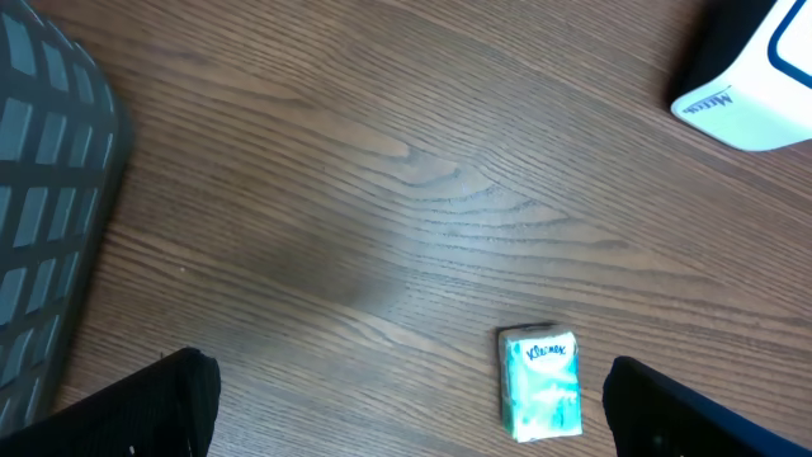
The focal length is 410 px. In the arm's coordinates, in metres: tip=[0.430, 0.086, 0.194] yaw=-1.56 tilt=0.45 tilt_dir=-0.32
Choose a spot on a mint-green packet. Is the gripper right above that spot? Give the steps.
Mint-green packet: at (537, 348)
Going straight down, the gripper lands at: (363, 267)
Offset right in the image ≈ 0.119 m
Offset up in the image ≈ -0.054 m
Image right, in the arm's axes = (cos(yaw), sin(yaw)) = (cos(-1.56), sin(-1.56)) = (0.011, -1.000)
Image up, in the arm's axes = (-sin(yaw), cos(yaw)) = (1.000, 0.011)
Move = offset right × image right + offset up × image up = 0.119 × (0.011, -1.000) + (-0.054) × (1.000, 0.011) = (-0.053, -0.120) m
New position = tip + move = (0.430, 0.086) + (-0.053, -0.120) = (0.377, -0.034) m
Length of the move = √((-0.053)² + (-0.120)²) = 0.131 m
Lined up (within 0.02 m)? 0.131 ≥ 0.02, so no
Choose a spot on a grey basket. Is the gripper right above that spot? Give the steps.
Grey basket: at (66, 133)
Going straight down, the gripper lands at: (363, 267)
Offset right in the image ≈ -0.138 m
Offset up in the image ≈ 0.071 m
Image right, in the arm's axes = (cos(yaw), sin(yaw)) = (cos(-1.56), sin(-1.56)) = (0.011, -1.000)
Image up, in the arm's axes = (-sin(yaw), cos(yaw)) = (1.000, 0.011)
Move = offset right × image right + offset up × image up = -0.138 × (0.011, -1.000) + 0.071 × (1.000, 0.011) = (0.069, 0.139) m
New position = tip + move = (0.430, 0.086) + (0.069, 0.139) = (0.499, 0.225) m
Length of the move = √(0.069² + 0.139²) = 0.155 m
Lined up (within 0.02 m)? 0.155 ≥ 0.02, so no
